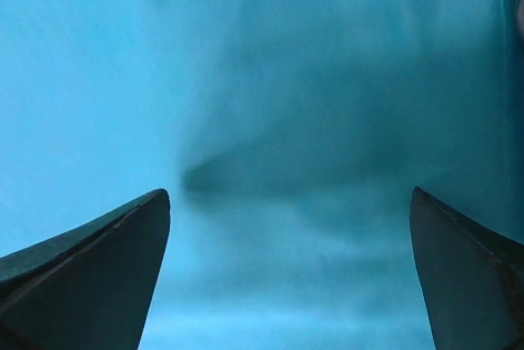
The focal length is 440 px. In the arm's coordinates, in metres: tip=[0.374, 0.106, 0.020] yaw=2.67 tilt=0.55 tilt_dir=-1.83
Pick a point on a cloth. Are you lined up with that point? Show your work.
Cloth: pixel (288, 56)
Spot straight below the gripper: (291, 192)
Gap right in the picture ≈ -0.001 m
Gap up in the picture ≈ 0.048 m
Picture right, in the arm's axes = (cos(yaw), sin(yaw)) = (cos(2.67), sin(2.67)) = (-0.891, 0.454)
Picture up, in the arm's axes = (-sin(yaw), cos(yaw)) = (-0.454, -0.891)
Move = gap right × picture right + gap up × picture up = -0.001 × (-0.891, 0.454) + 0.048 × (-0.454, -0.891) = (-0.021, -0.043) m
Goal = tip + move = (0.374, 0.106) + (-0.021, -0.043) = (0.353, 0.063) m
Length of the move = √((-0.021)² + (-0.043)²) = 0.048 m
Lined up (within 0.02 m)? 0.048 ≥ 0.02, so no
